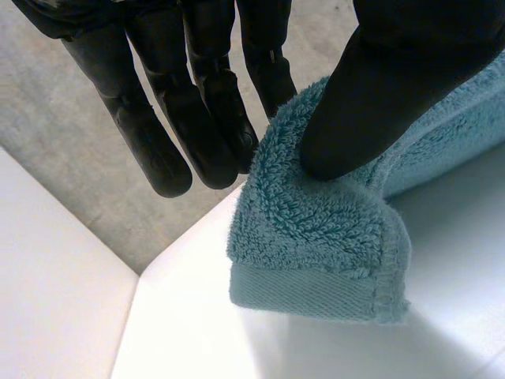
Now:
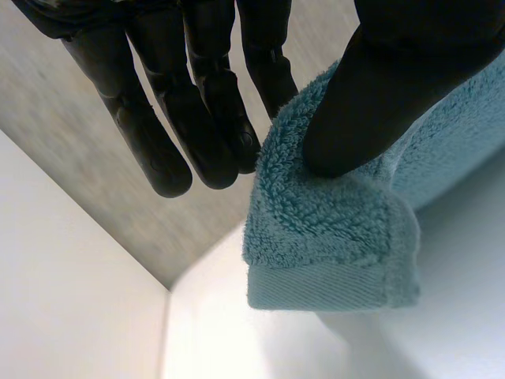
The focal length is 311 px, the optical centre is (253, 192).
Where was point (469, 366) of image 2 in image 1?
[449, 323]
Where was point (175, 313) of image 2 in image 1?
[141, 297]
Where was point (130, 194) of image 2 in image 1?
[96, 171]
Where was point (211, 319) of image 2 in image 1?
[174, 299]
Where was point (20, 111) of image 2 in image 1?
out of view
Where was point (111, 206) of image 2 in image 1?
[75, 184]
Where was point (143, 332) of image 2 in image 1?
[101, 315]
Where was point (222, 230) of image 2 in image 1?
[197, 212]
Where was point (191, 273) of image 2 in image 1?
[162, 257]
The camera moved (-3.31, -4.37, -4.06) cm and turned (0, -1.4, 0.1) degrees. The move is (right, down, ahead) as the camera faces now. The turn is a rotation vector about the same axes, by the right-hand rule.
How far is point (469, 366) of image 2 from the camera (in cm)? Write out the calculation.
Match in image 1: (449, 323)
Lens distortion: small
Corrected for the turn = (449, 323) rotated by (0, 1.4, -0.1) degrees = (460, 325)
Shift in y = 325 - 366 = -41 px
Pixels from centre = 325 - 192 = 133 px
Depth = (focal length * move down - pixels from centre * move ahead) / shift = (311 * (-4.37) - 133 * (-4.06)) / (-41) = (-1359.07 - (-539.98)) / (-41) = -819.09 / (-41) = 20.0 cm
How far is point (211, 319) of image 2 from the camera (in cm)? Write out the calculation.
Match in image 1: (174, 299)
Lens distortion: small
Corrected for the turn = (174, 299) rotated by (0, 1.4, -0.1) degrees = (182, 299)
Shift in x = 182 - 211 = -29 px
Pixels from centre = 182 - 253 = -71 px
Depth = (focal length * move right - pixels from centre * move ahead) / shift = (311 * (-3.31) - (-71) * (-4.06)) / (-29) = (-1029.41 - 288.26) / (-29) = -1317.67 / (-29) = 45.4 cm
